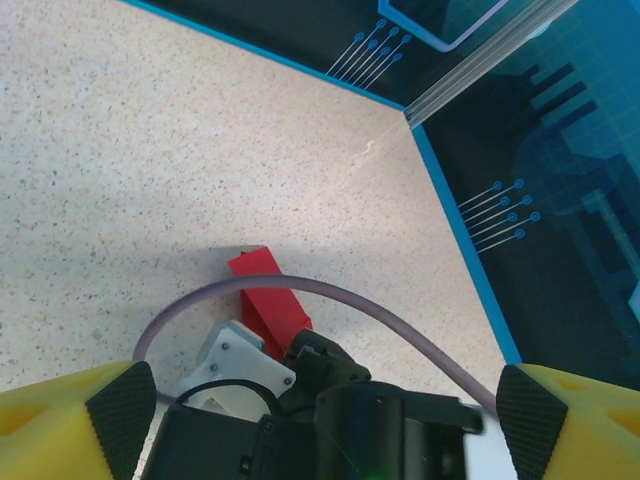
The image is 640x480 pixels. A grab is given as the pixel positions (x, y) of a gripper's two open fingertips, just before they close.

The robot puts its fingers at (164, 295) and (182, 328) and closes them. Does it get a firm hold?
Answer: Yes

